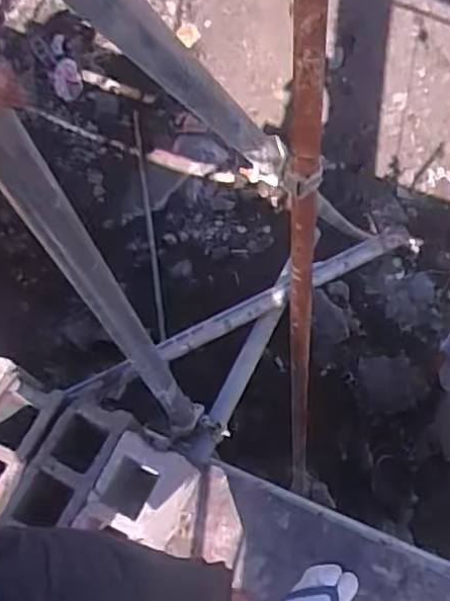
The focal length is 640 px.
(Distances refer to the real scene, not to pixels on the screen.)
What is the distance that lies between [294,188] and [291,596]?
67.4 centimetres

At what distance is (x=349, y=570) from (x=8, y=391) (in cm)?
65.6

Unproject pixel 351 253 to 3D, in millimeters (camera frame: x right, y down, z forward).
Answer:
(286, -105, 1411)

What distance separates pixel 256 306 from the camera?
1.373 m

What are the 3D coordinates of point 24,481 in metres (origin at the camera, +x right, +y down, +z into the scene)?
(-0.319, 0.293, 1.075)

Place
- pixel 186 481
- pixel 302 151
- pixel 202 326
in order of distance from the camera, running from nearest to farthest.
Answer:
pixel 302 151 → pixel 186 481 → pixel 202 326

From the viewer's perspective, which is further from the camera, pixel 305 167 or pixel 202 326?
pixel 202 326

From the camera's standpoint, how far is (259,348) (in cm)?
139.6

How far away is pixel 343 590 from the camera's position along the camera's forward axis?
1036mm

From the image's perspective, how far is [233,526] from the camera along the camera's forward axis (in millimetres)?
1160

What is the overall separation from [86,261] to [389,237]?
2.805 ft

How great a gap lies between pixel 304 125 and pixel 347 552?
2.430ft

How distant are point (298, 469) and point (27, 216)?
1.650 meters

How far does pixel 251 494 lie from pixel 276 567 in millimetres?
132

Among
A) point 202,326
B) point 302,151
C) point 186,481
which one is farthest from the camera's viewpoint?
point 202,326

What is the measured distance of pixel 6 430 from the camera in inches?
43.52

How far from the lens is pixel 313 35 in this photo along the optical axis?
32.19 inches

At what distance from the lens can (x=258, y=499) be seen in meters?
1.160

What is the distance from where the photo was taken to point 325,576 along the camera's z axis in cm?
106.9

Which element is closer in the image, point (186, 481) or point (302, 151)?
point (302, 151)

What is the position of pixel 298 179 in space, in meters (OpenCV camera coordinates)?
(0.123, -0.195, 1.028)

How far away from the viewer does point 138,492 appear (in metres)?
1.087
